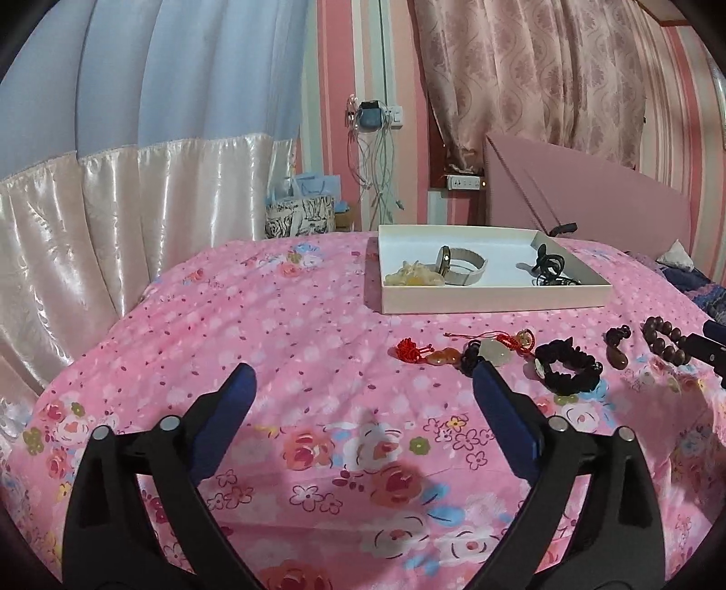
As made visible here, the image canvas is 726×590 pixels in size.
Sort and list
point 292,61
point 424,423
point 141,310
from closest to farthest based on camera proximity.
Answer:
point 424,423 → point 141,310 → point 292,61

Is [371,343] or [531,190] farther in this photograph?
[531,190]

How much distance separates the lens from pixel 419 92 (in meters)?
0.914

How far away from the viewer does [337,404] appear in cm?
19.2

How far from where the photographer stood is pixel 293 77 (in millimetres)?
853

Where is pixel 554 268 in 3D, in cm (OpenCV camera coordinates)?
(28.8, -3.2, 35.0)

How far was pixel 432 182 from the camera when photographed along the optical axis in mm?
1094

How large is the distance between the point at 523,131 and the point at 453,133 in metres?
0.361

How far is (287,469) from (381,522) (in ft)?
0.213

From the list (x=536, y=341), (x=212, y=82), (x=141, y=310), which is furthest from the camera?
(x=212, y=82)

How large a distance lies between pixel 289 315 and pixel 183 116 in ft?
1.408

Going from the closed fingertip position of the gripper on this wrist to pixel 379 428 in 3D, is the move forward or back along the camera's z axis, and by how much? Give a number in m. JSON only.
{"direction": "forward", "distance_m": 0.042}

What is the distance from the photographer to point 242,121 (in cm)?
51.4

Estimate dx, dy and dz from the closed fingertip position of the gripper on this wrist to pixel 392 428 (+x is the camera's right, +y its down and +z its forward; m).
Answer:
(0.020, 0.058, 0.041)

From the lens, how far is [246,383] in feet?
0.325

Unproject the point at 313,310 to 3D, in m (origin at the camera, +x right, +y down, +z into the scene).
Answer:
(-0.054, 0.022, 0.310)

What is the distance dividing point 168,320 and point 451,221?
1.144 m

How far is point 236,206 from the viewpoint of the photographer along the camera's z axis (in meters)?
0.583

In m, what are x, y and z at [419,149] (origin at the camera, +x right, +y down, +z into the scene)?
(0.235, -0.572, 1.031)

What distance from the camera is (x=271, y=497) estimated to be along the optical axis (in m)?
0.123

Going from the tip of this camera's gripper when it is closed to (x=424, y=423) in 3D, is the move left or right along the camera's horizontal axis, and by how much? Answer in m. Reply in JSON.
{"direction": "right", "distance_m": 0.043}

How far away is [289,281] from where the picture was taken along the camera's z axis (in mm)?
360

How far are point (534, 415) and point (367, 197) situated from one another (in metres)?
1.147

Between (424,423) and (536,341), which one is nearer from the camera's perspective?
(424,423)

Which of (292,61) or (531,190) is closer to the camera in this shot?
(292,61)

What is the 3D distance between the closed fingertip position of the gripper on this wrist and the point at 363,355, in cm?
11.3

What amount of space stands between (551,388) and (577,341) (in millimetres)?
93
